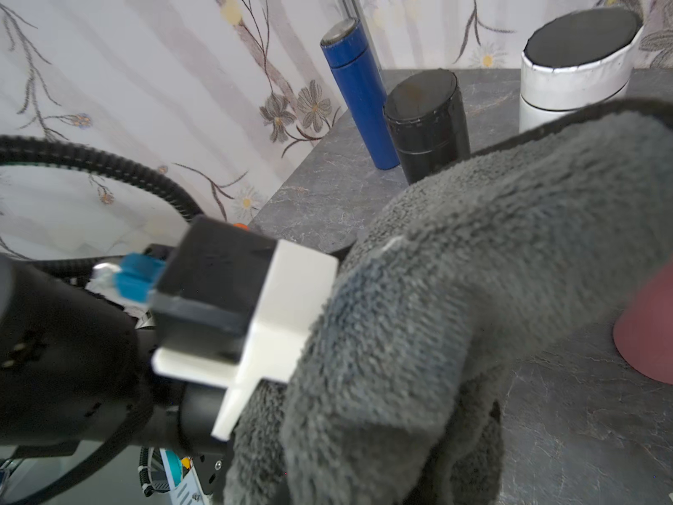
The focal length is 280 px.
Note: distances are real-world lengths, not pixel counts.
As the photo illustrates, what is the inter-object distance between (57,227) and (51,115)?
0.171 metres

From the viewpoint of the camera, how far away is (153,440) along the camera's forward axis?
0.144m

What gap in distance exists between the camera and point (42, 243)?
0.504m

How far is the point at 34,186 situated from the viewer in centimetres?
47.2

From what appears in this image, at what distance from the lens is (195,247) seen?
0.255 ft

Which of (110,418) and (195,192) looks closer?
(110,418)

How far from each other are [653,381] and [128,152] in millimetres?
763

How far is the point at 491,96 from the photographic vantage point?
1.661 feet

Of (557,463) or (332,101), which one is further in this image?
(332,101)

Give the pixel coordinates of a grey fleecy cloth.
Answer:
(483, 306)

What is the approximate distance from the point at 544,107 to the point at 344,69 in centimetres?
28.0

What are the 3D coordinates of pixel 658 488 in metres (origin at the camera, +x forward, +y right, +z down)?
(0.212, 0.247, 0.170)

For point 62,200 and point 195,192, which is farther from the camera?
point 195,192

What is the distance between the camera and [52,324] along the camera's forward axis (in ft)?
0.339

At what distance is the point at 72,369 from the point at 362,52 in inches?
16.62

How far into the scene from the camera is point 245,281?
76 mm

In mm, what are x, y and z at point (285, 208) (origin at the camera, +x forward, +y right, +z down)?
(618, -108, -91)

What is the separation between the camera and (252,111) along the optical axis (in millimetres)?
628
